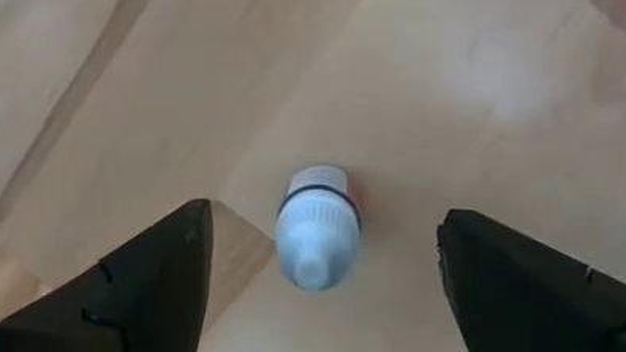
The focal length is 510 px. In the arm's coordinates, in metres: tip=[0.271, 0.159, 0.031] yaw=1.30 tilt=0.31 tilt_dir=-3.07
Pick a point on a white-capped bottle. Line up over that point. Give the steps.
White-capped bottle: at (316, 226)
Spot straight below the gripper: (331, 224)
Gap right in the image ~ -0.003 m
Gap up in the image ~ 0.002 m
Image right, in the arm's axes = (cos(yaw), sin(yaw)) = (cos(1.30), sin(1.30)) = (0.267, 0.964)
Image up, in the arm's axes = (-sin(yaw), cos(yaw)) = (-0.964, 0.267)
Move = gap right * image right + gap up * image up = -0.003 * (0.267, 0.964) + 0.002 * (-0.964, 0.267) = (-0.003, -0.002) m
Goal = tip + move = (0.271, 0.159) + (-0.003, -0.002) = (0.268, 0.157) m
Length of the move = sqrt((-0.003)**2 + (-0.002)**2) = 0.004 m
Lined up already (within 0.02 m)? 0.004 < 0.02, so yes
